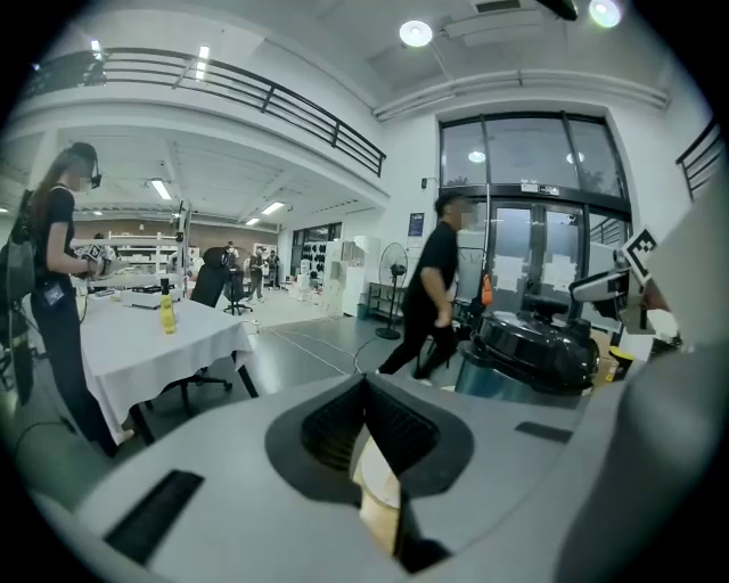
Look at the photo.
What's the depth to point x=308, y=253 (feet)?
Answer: 18.5
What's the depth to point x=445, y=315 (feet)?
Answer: 3.2
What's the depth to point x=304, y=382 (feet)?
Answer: 4.5
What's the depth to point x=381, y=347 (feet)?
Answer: 7.2
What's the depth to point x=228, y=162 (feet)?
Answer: 6.5
